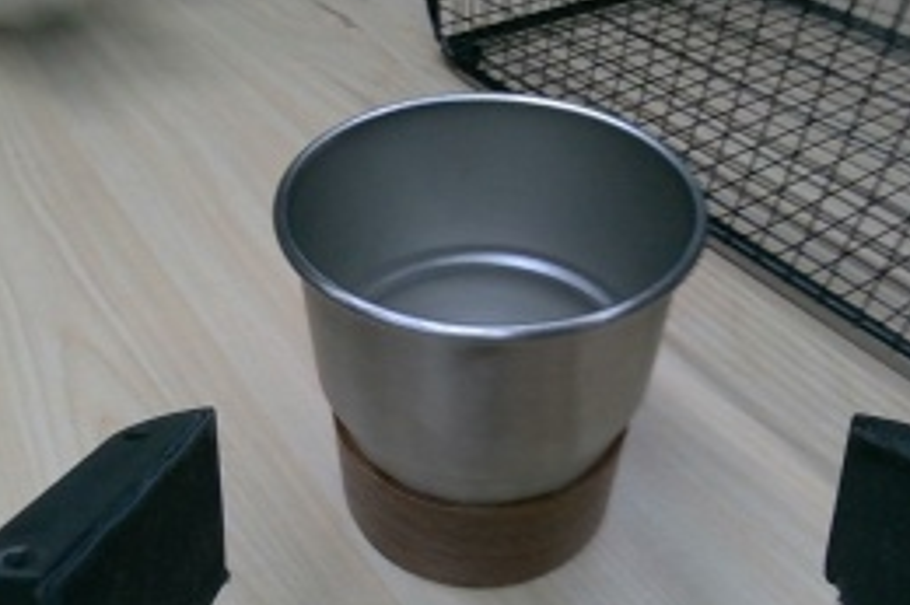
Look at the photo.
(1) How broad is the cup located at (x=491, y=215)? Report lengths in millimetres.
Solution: About 68 millimetres.
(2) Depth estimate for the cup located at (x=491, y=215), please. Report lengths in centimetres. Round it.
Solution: About 18 centimetres.
